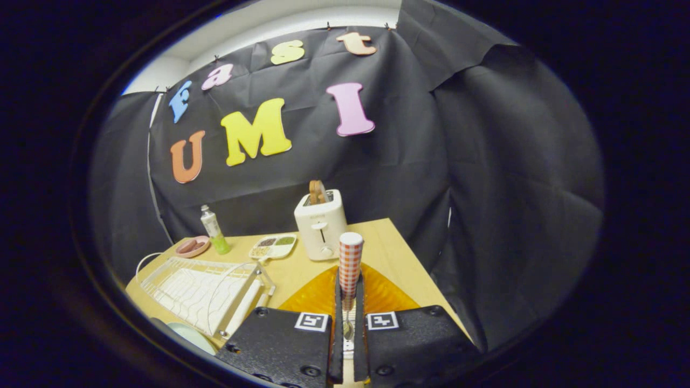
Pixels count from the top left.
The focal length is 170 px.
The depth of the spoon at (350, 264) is 9 centimeters.
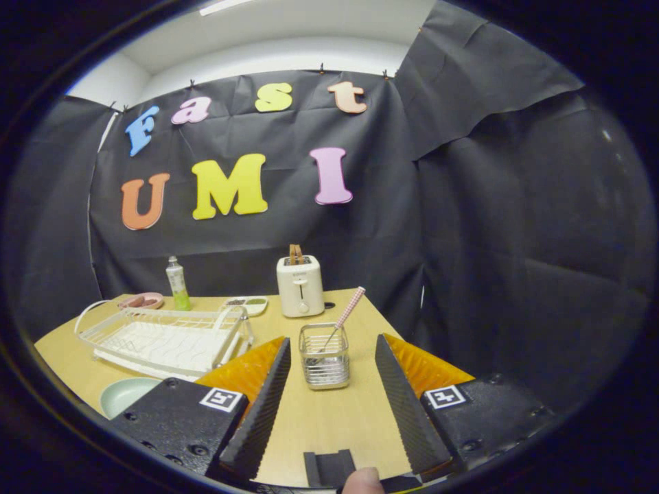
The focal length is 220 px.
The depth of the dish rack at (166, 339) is 38 centimeters.
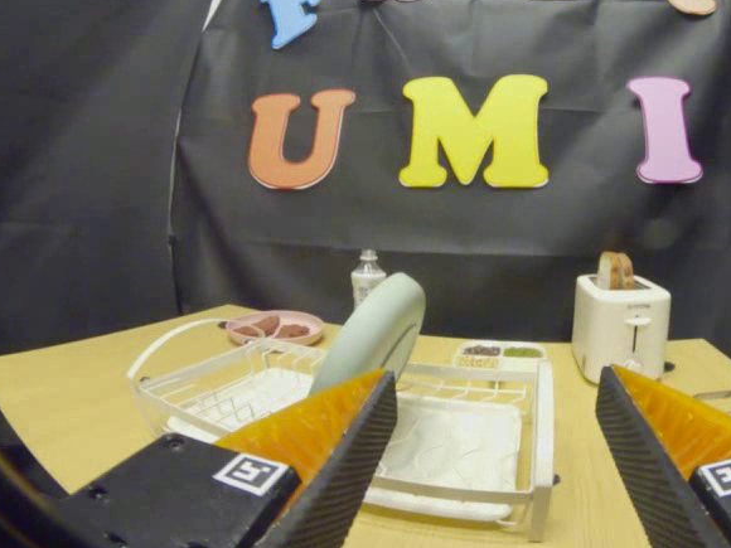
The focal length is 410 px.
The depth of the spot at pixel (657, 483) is 7 centimeters.
